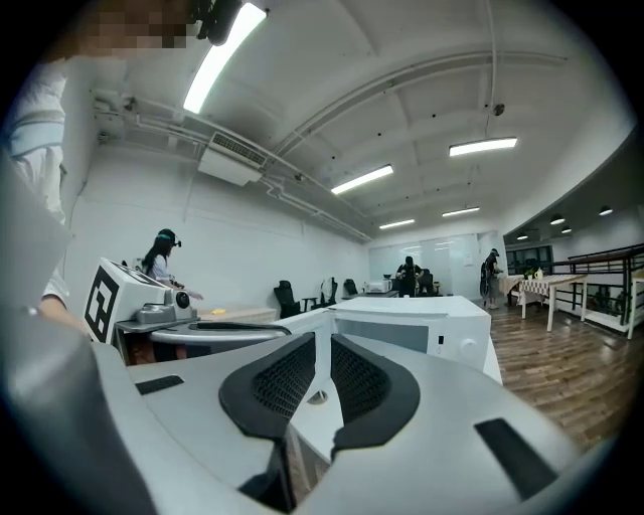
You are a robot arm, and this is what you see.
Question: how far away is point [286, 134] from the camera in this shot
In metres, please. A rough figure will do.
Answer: It's roughly 2.03 m from the lens.

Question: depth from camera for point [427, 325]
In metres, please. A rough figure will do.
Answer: Estimated at 0.30 m.

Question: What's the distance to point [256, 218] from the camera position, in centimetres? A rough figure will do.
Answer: The depth is 280 cm.

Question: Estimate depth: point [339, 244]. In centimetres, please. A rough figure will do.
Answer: Approximately 493 cm.

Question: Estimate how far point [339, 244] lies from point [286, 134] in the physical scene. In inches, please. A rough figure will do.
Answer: Approximately 138 in.

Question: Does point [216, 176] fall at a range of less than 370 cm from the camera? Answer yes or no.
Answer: yes

